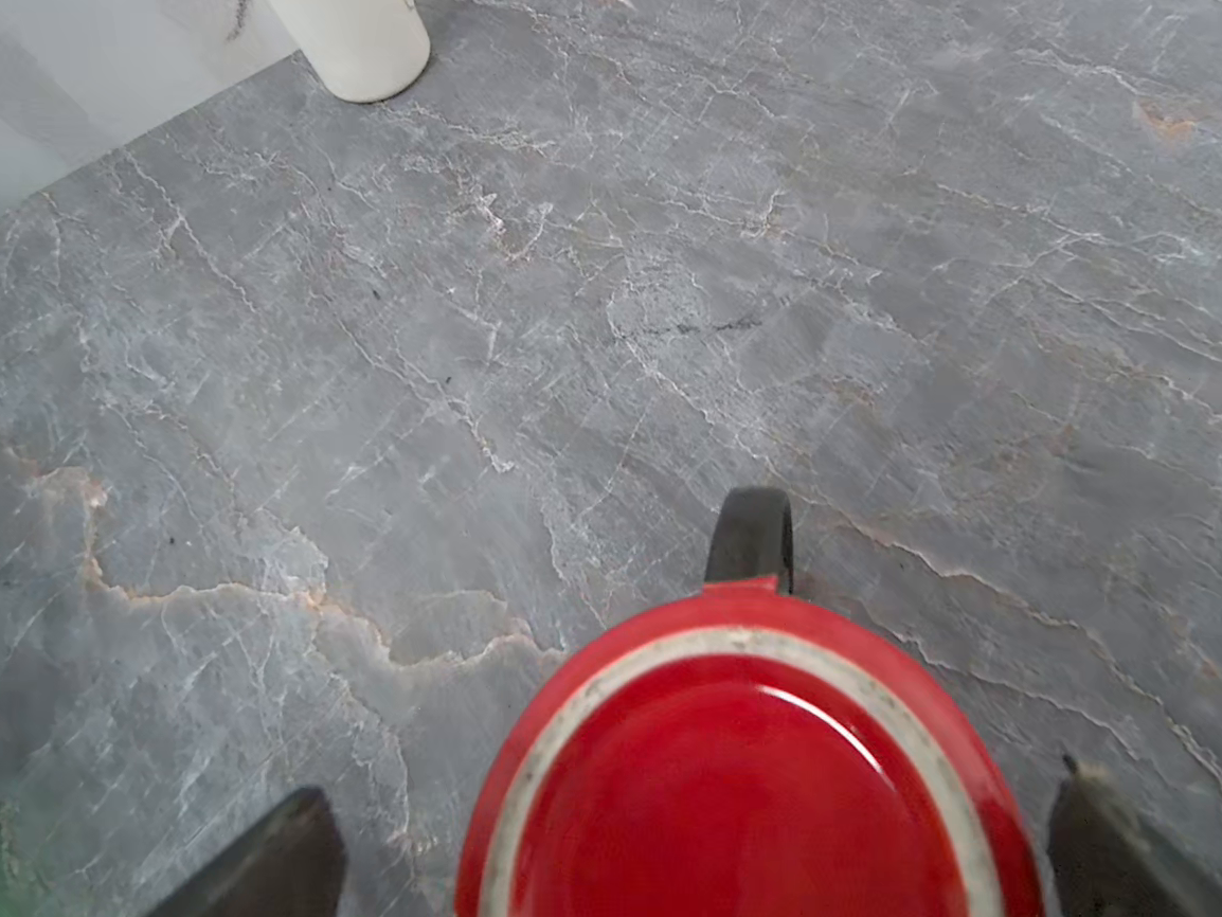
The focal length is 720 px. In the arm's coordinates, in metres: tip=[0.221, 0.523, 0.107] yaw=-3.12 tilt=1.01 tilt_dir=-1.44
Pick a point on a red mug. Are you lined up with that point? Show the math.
Red mug: at (749, 853)
Where the gripper would land if lowered straight down: (691, 832)
Error right in the picture ≈ 0.008 m
Error up in the picture ≈ -0.002 m
Picture right, in the arm's axes = (cos(yaw), sin(yaw)) = (cos(-3.12), sin(-3.12)) = (-1.000, -0.022)
Picture up, in the arm's axes = (-sin(yaw), cos(yaw)) = (0.022, -1.000)
Move = error right × picture right + error up × picture up = 0.008 × (-1.000, -0.022) + (-0.002) × (0.022, -1.000) = (-0.008, 0.002) m
Target = tip + move = (0.221, 0.523) + (-0.008, 0.002) = (0.213, 0.525) m
Length of the move = √((-0.008)² + 0.002²) = 0.008 m
Lined up (within 0.02 m)? 0.008 < 0.02, so yes
